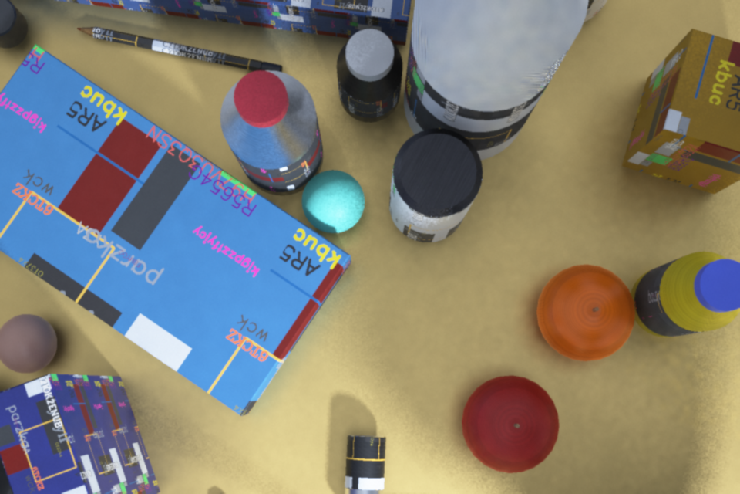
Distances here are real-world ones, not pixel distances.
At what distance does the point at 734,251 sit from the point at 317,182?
29.4 cm

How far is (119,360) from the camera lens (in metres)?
0.821

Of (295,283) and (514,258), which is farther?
(514,258)

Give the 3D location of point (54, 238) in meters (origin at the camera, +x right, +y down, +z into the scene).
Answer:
(-0.207, -0.005, 0.782)

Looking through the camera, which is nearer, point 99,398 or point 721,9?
point 99,398

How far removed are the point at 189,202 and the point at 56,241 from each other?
9.0 cm

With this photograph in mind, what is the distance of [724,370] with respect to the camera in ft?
2.691

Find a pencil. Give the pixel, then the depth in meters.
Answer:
[180,49], 0.838 meters

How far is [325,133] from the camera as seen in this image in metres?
0.839

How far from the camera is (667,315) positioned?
73.8 centimetres

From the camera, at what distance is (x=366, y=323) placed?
824 mm

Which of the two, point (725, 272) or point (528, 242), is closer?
point (725, 272)

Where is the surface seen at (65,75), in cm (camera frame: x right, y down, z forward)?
(-20.3, -11.4, 79.5)

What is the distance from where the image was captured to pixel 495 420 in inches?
29.91

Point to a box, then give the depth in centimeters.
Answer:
[154, 234], 78.3 centimeters

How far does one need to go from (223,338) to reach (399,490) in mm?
161

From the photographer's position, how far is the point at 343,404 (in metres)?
0.817

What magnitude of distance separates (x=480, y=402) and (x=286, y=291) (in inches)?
5.70

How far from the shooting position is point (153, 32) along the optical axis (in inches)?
33.36
